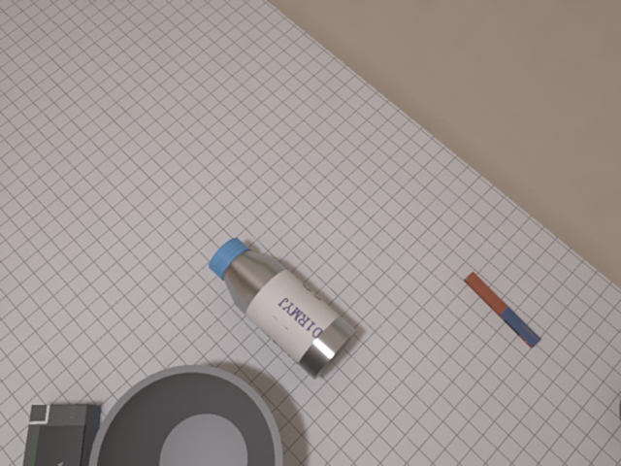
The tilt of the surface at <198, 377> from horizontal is 78 degrees.
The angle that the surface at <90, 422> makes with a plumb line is 1 degree.
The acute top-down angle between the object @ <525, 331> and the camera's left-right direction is 49 degrees.
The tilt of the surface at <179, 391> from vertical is 23 degrees.
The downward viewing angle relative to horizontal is 70 degrees.
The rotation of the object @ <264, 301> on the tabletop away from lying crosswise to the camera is 42 degrees.
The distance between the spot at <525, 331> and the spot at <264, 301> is 18.9 centimeters.
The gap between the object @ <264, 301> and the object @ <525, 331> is 9.4 centimeters.
